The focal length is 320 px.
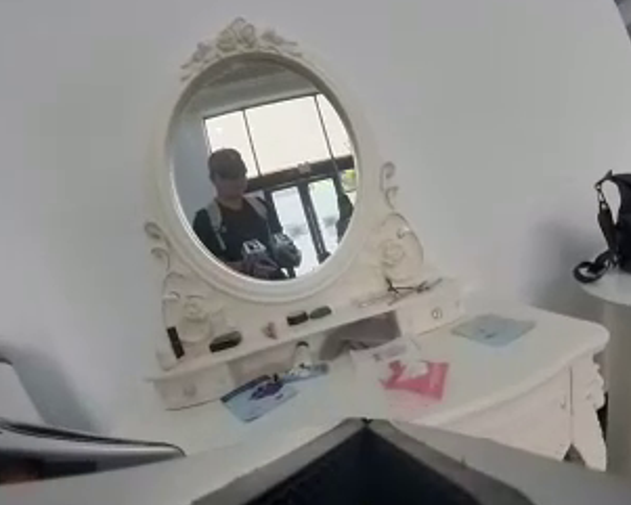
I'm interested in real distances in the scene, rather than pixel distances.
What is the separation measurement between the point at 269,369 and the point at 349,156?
54.2cm

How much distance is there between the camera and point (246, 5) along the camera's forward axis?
27.67 inches

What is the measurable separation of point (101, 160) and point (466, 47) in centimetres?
101.1

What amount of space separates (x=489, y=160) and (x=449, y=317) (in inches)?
18.55

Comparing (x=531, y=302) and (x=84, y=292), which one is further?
(x=531, y=302)

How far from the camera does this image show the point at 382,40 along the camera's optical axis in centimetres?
74.5

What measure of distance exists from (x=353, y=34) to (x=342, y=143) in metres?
0.299

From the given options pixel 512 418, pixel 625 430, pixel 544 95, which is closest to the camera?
pixel 512 418

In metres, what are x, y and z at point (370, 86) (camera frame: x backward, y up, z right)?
(-0.744, 0.421, 0.128)

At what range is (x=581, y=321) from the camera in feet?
1.496

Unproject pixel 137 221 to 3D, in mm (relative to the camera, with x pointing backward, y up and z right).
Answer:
(-697, 74, -410)

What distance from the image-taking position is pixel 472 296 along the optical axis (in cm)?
76.2

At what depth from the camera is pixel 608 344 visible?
1.882 feet

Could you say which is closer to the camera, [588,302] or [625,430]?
[625,430]

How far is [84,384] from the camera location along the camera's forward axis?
681mm

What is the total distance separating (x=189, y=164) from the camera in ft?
2.418

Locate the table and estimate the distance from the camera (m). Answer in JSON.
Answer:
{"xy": [495, 361], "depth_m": 0.447}

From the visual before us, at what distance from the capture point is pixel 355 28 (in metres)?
0.736
